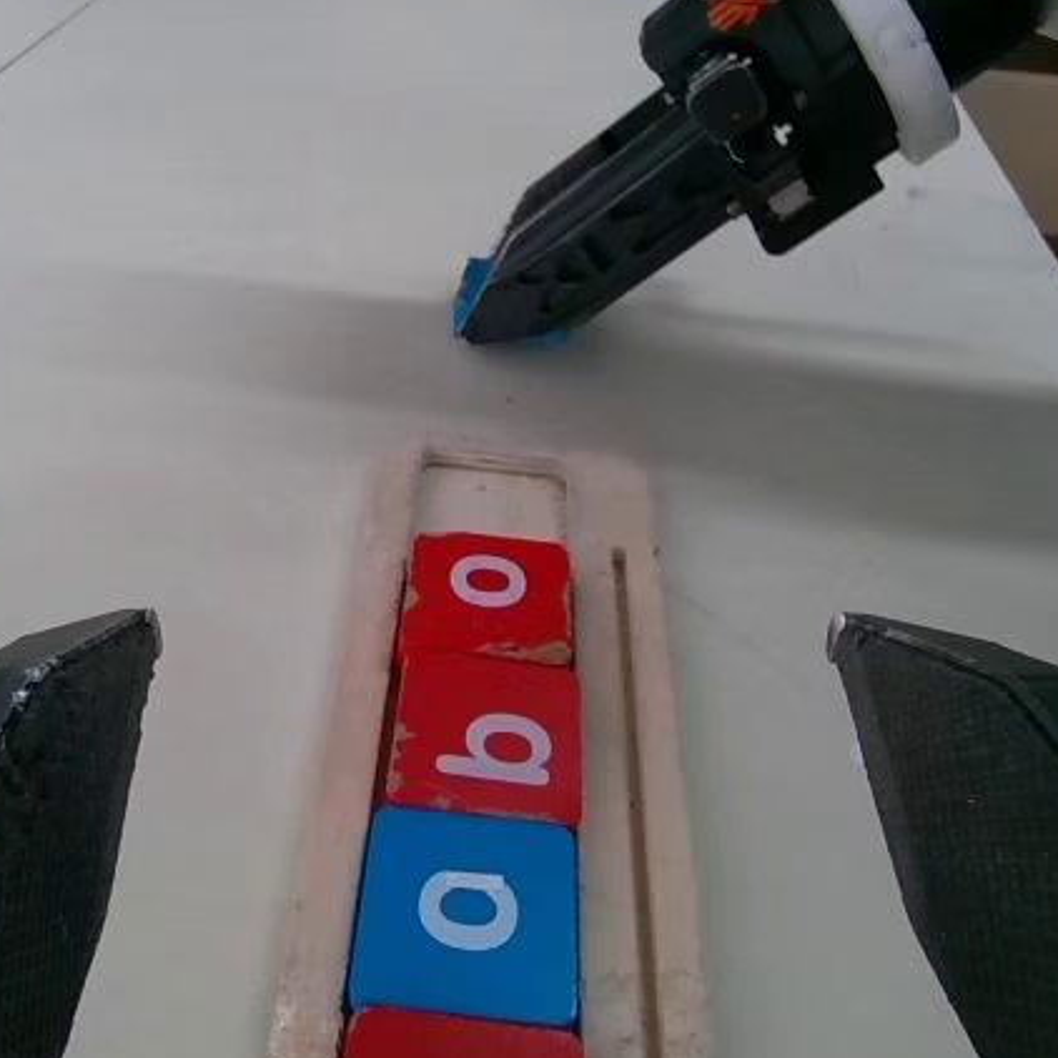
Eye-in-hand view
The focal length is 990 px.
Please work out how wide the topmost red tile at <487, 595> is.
Around 1.2 inches.
